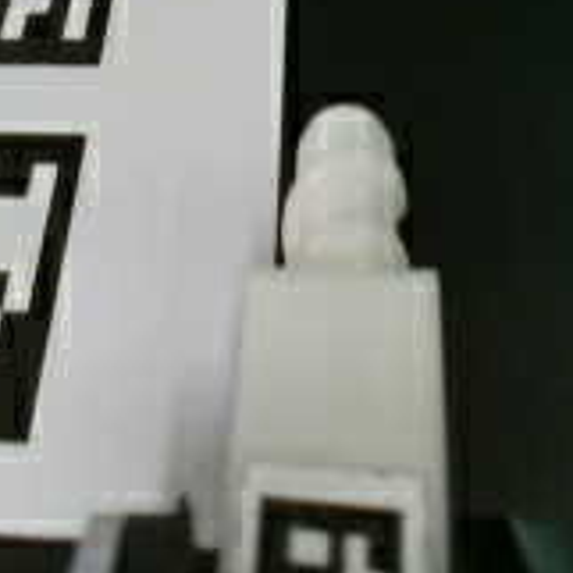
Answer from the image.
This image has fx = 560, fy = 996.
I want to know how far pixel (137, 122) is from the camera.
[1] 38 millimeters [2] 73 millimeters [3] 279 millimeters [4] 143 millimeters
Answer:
4
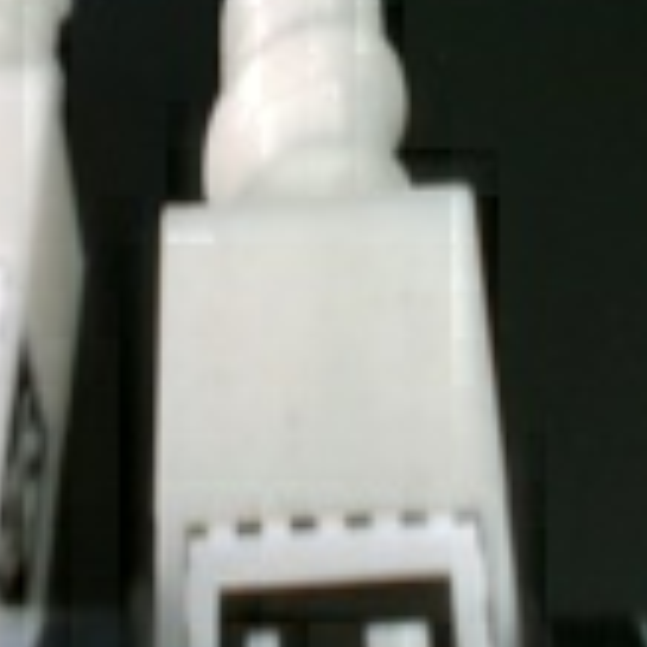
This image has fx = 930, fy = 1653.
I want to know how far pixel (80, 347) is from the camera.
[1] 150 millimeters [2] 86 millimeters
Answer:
1
